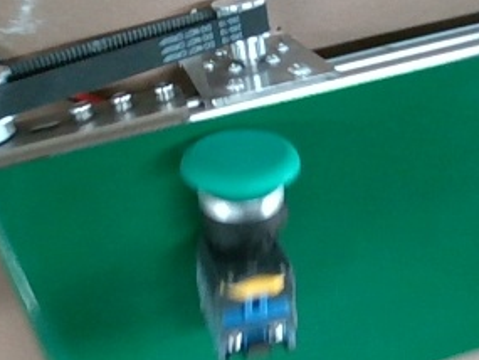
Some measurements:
[INFO] the green-capped button at pixel (234, 165) real-world length: 0.04 m
[INFO] the green tray at pixel (436, 187) ↔ the green-capped button at pixel (234, 165) distance: 0.09 m
[INFO] the green-capped button at pixel (234, 165) camera depth: 0.22 m
